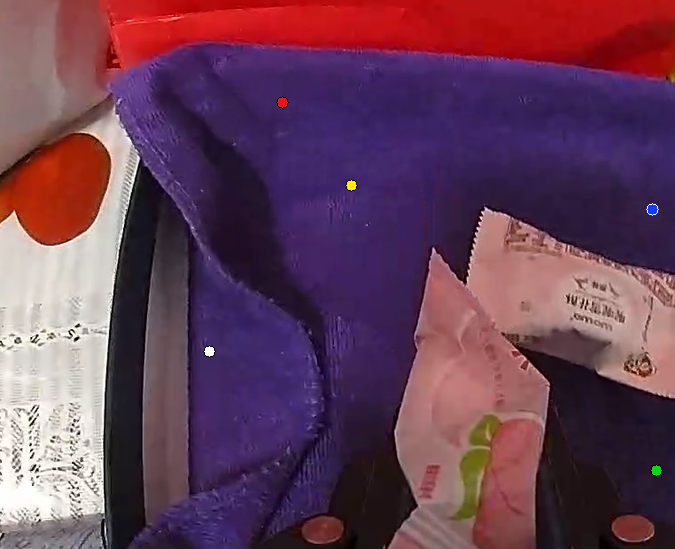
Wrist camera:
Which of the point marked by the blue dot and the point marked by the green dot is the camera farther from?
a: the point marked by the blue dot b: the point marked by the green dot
a: the point marked by the blue dot
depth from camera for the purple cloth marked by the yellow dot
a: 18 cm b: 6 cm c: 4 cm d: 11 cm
a: 18 cm
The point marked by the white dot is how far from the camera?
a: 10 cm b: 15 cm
b: 15 cm
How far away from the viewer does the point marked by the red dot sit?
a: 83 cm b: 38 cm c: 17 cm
c: 17 cm
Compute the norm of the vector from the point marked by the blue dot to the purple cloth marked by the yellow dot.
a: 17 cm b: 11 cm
b: 11 cm
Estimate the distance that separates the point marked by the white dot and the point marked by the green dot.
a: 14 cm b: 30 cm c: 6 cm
a: 14 cm
